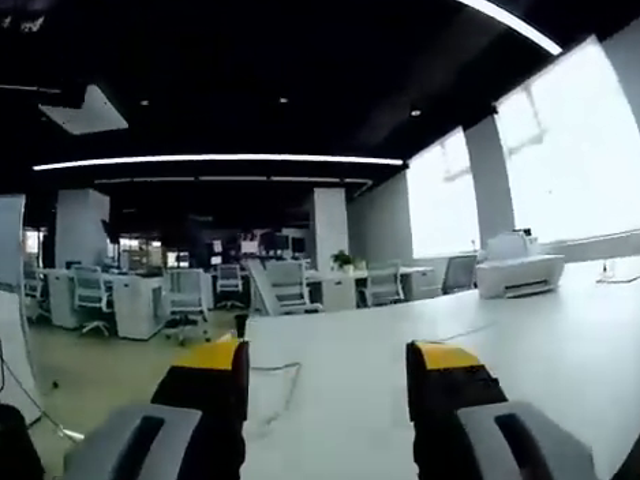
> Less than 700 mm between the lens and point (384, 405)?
Yes.
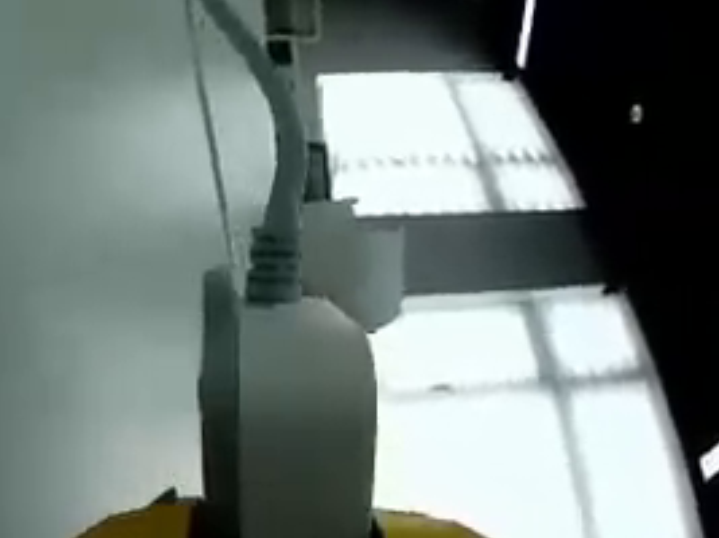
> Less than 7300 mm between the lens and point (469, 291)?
Yes.
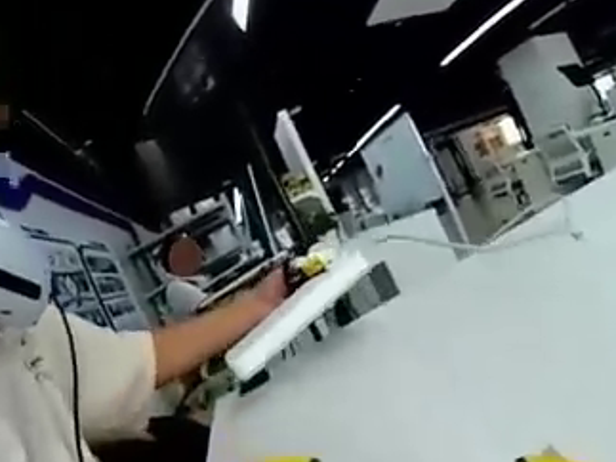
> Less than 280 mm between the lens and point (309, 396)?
No.
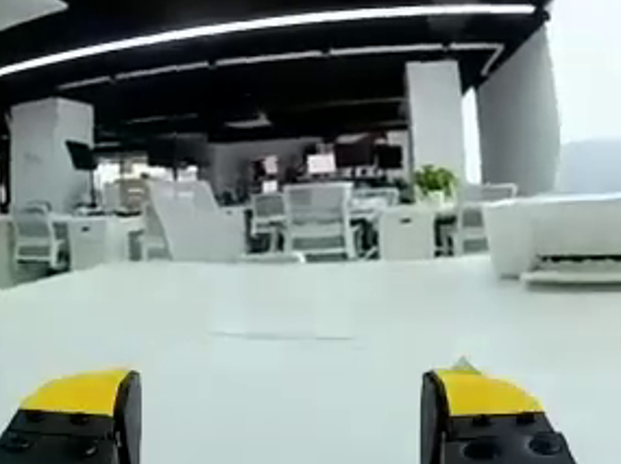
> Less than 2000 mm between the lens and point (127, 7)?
No.
